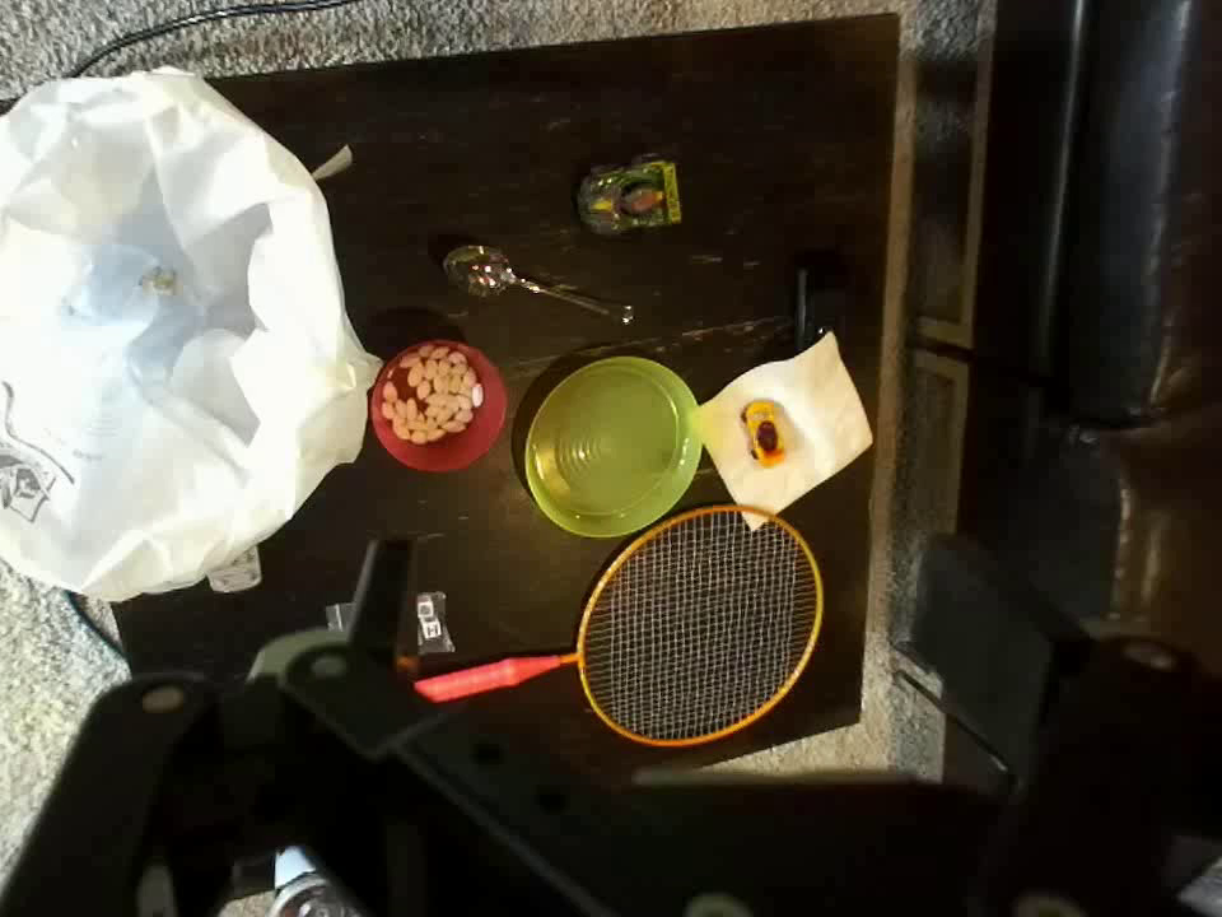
[INFO] estimated 3D distance, the small bag seen at [434, 622] to the lined white bin seen at [145, 345]: 455 mm.
[INFO] the lined white bin seen at [145, 345] vs the small yellow-orange toy car seen at [764, 433] farther: The small yellow-orange toy car.
[INFO] width of the white napkin seen at [820, 394] in scene: 167 mm.
[INFO] the green plate seen at [612, 445] width (real): 182 mm.
[INFO] farthest of the dark table seen at [489, 115] and the white napkin seen at [820, 394]: The white napkin.
